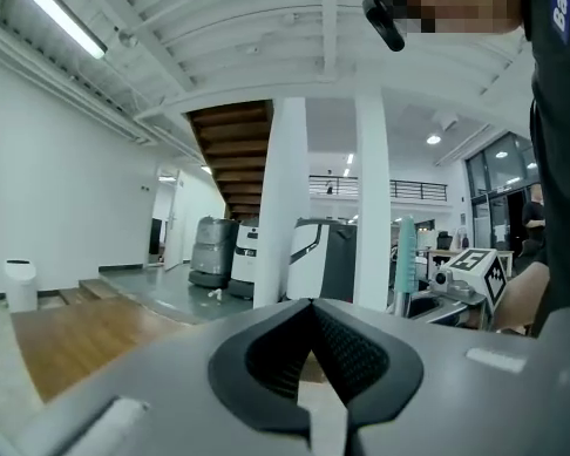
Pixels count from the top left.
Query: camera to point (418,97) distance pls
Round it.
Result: 1.2 metres
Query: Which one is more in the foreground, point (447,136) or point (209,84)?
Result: Point (209,84)
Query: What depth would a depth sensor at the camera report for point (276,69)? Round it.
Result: 1.4 metres
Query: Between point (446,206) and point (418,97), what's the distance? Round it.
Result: 6.0 metres
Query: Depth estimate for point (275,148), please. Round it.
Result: 1.6 metres
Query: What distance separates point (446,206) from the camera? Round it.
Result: 5.0 metres
